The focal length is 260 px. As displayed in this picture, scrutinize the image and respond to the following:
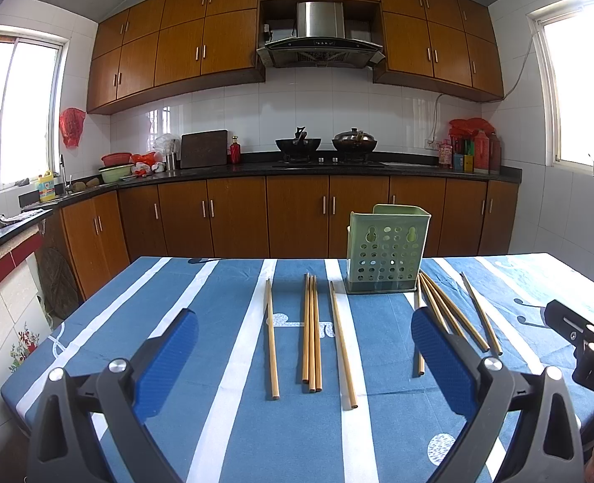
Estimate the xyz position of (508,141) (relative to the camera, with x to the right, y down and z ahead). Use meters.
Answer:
(1.693, -0.802, 1.424)

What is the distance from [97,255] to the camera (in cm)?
129.5

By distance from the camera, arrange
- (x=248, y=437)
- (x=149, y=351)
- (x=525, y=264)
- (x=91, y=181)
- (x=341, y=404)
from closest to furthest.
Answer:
(x=149, y=351) → (x=248, y=437) → (x=341, y=404) → (x=525, y=264) → (x=91, y=181)

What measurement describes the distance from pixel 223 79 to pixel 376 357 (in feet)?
6.495

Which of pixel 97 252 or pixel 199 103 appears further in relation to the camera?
pixel 199 103

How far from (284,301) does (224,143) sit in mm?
1783

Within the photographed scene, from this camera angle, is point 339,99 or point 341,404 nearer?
point 341,404

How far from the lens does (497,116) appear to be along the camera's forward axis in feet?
4.899

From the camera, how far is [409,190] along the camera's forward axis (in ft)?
4.758

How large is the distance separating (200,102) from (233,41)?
642 millimetres

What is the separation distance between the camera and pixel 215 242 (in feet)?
5.246

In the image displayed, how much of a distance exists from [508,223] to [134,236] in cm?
280.8

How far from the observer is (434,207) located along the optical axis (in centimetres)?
147.7

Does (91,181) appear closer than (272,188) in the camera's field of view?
No

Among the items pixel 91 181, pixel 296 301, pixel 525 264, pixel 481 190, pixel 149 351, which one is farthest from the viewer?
pixel 91 181

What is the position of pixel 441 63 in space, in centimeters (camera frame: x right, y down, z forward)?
(103.6, -128.9, 131.0)

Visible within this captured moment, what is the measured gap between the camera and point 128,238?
5.301 ft

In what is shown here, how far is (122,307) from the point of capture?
1.175ft

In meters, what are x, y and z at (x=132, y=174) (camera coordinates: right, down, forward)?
(-1.410, -0.565, 1.815)

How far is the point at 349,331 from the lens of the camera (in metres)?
0.325

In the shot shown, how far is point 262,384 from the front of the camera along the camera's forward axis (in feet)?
0.795

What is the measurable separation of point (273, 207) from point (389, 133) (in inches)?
45.45

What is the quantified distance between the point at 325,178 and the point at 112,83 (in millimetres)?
1920
